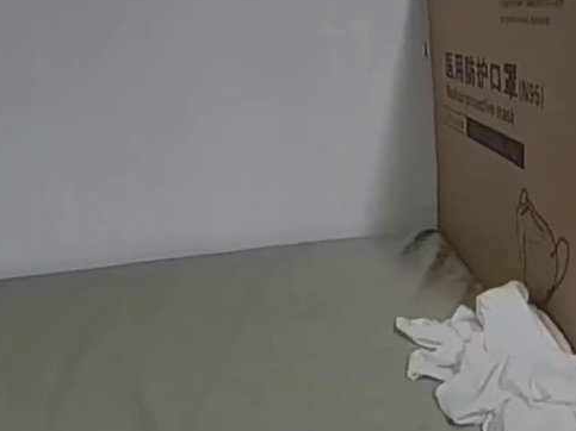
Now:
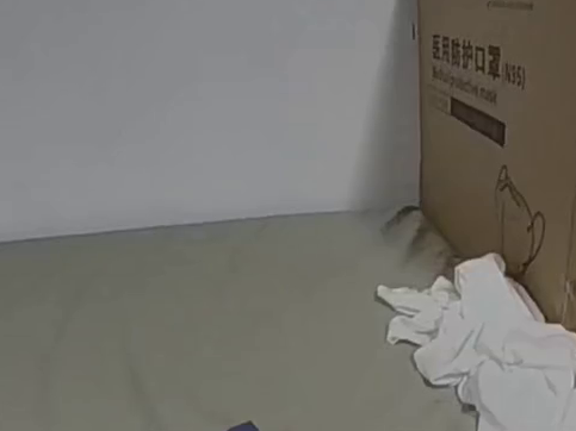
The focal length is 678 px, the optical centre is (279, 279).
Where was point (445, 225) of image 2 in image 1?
[465, 251]
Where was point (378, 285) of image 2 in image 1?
[397, 316]
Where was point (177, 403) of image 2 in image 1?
out of view
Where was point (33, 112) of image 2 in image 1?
[41, 145]
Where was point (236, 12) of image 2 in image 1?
[244, 37]
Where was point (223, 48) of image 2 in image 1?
[232, 74]
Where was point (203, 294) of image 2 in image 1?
[217, 330]
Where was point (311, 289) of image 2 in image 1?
[329, 322]
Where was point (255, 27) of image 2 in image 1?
[264, 52]
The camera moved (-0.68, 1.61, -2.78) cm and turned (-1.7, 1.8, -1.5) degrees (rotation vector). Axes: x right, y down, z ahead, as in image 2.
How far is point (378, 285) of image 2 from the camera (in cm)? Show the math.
Same point in image 1: (397, 316)
Lens distortion: small
With the camera's turn undone = (397, 316) rotated by (1.7, -1.8, 1.5) degrees = (374, 298)
Disparity in y = 298 - 285 = 13 px
Pixels from centre = 298 - 279 = 19 px
Depth = (focal length * move down - pixels from centre * move ahead) / disparity = (678 * 1.61 - 19 * (-2.78)) / 13 = (1091.58 - (-52.82)) / 13 = 1144.4 / 13 = 88.0 cm
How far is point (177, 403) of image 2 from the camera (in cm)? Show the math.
Same point in image 1: out of view, so can't triangulate
Depth by eye: about 64.9 cm
